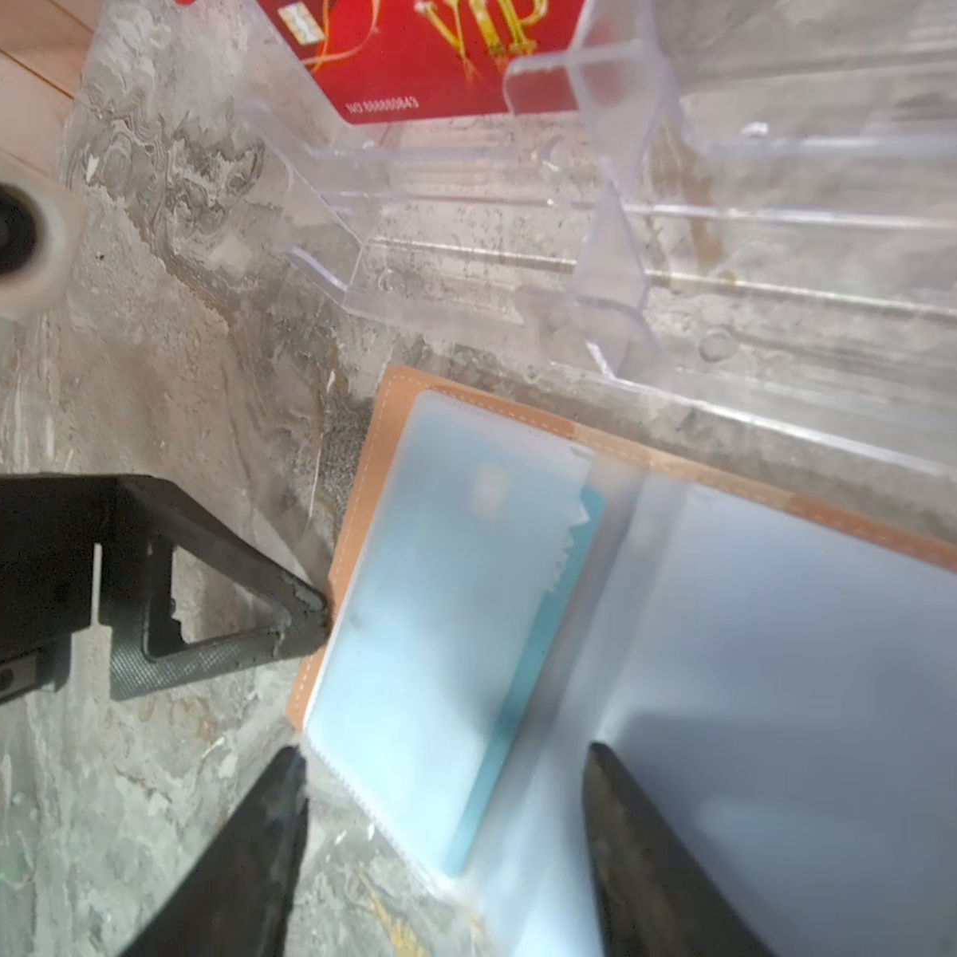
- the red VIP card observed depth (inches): 4.8
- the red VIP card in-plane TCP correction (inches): left 0.5 and up 4.4
